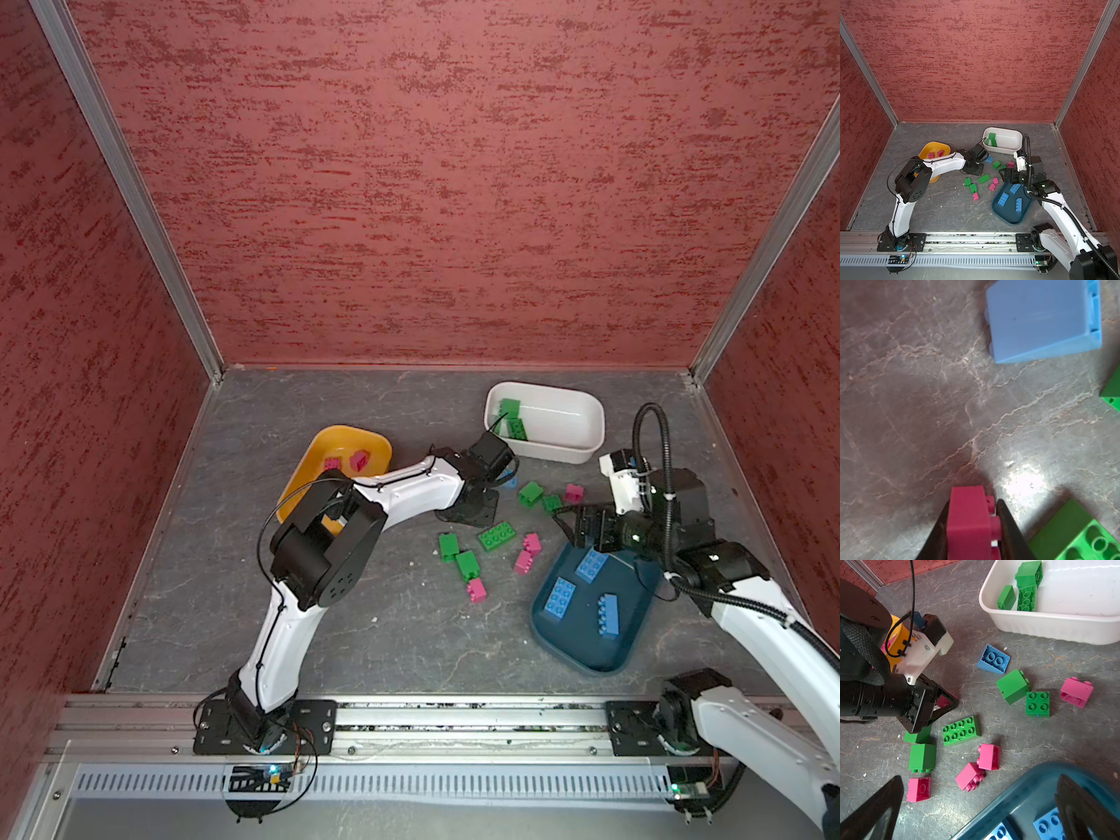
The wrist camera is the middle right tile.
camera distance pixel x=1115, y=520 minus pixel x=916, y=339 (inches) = 1
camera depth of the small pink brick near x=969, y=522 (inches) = 3
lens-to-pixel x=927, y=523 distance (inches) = 4
